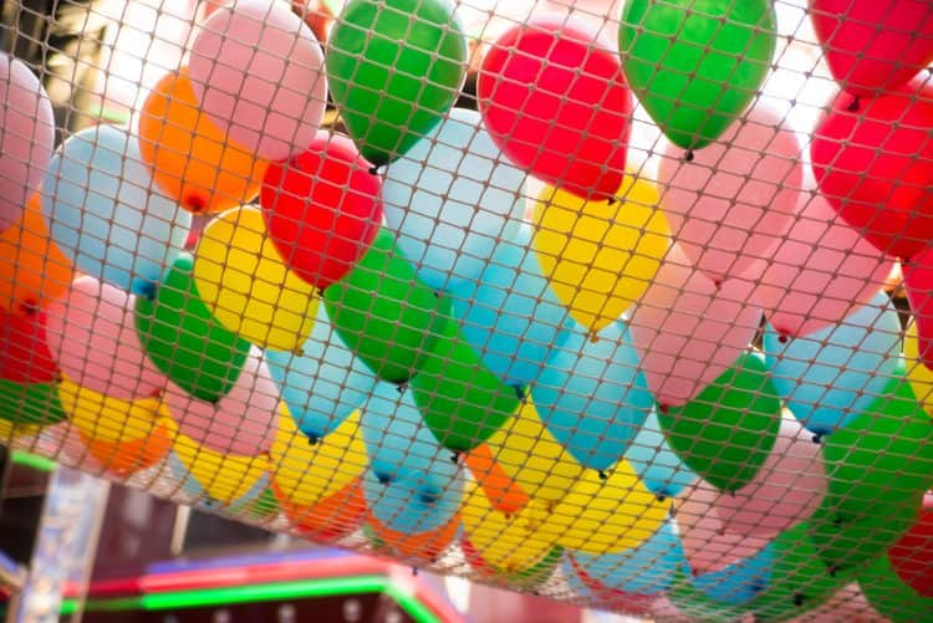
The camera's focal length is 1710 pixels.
Would a 0.1 m slot accommodate the green balloon at column 387, row 312 widthwise? True or false?
false
Is the breadth of the pale pink balloon at column 734, row 194 smaller than 0.086 m? True or false?
false
Would you mind estimating how wide the yellow balloon at column 600, row 249 is? Roughly is fine.
I'd put it at 0.2 m.
What's the actual width across the light blue balloon at column 453, row 200? Roughly is fine.
Best guess: 0.2 m.
How wide is the red balloon at column 559, row 105, so I know how far to open the claw? Roughly is fine.
0.2 m
